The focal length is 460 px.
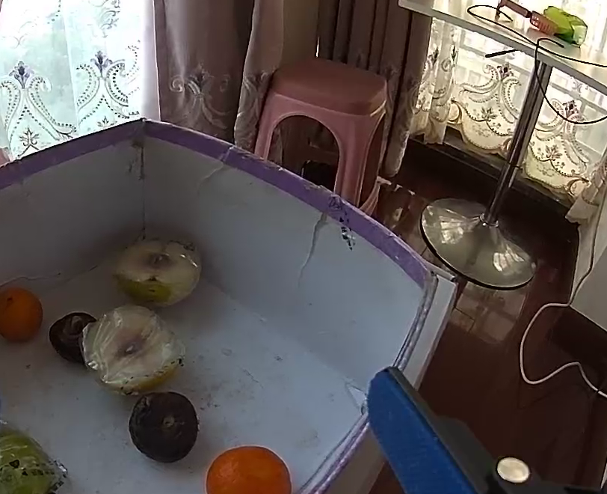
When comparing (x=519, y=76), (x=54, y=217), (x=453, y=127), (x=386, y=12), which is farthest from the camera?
(x=453, y=127)

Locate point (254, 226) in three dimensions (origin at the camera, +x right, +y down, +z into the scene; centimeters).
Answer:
(-3.4, -1.4, 31.9)

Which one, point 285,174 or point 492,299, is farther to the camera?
point 492,299

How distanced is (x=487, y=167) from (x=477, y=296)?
1.887 ft

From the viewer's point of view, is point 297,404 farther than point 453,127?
No

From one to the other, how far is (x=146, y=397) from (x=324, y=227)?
14.8cm

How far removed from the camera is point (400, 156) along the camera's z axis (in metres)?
1.560

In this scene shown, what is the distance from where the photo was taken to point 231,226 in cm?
33.1

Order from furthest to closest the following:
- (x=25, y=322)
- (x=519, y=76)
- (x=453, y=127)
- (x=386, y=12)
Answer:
(x=453, y=127), (x=519, y=76), (x=386, y=12), (x=25, y=322)

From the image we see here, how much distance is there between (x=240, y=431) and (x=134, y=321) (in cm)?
9.9

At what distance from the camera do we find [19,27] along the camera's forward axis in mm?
790

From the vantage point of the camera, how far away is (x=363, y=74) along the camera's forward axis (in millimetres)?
1182

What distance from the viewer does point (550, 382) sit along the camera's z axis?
1.103 meters

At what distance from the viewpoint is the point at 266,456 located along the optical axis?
226 mm

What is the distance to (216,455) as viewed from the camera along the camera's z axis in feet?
0.831

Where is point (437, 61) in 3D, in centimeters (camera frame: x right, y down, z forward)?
(49.3, -62.2, 146.7)

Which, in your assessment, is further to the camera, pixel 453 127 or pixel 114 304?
pixel 453 127

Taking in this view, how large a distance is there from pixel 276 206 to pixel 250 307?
0.286 ft

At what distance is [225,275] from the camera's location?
13.81 inches

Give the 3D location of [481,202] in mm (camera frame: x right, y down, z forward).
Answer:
(693, -165, 1682)

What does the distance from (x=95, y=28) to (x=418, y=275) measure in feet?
3.388

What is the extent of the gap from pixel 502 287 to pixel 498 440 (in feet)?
1.671

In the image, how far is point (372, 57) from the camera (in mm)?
1396
